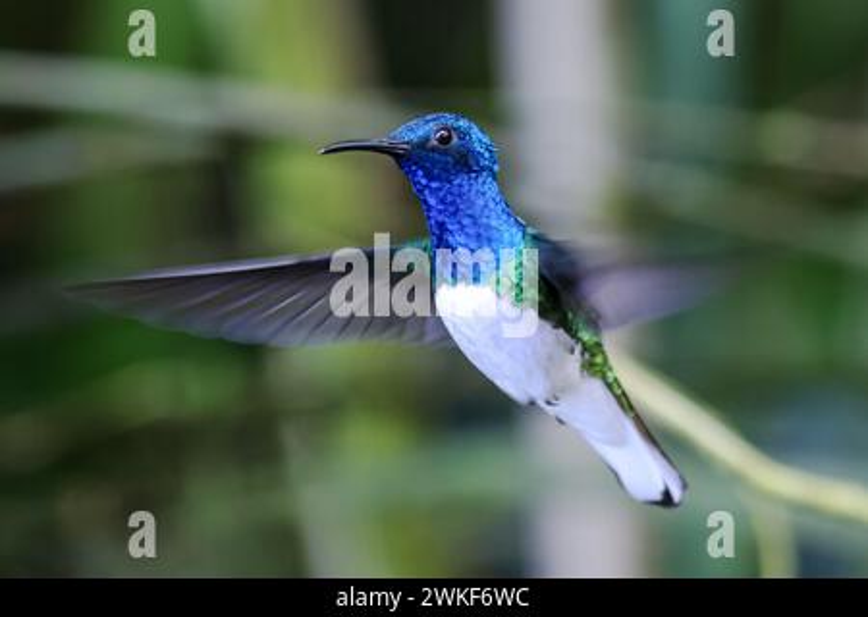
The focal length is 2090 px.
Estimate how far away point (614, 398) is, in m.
0.448
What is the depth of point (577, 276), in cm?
42.0
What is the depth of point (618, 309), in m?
0.424
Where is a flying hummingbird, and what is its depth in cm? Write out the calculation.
Pixel: (483, 340)
Opposite edges: (72, 288), (668, 311)
Size in pixels = sqrt((668 - 72)^2 + (311 - 288)^2) = 596 px
True size ≈ 12.0 cm
Distance = focal length * true size / size in pixels = 2090 * 12.0 / 596 = 42.1 cm
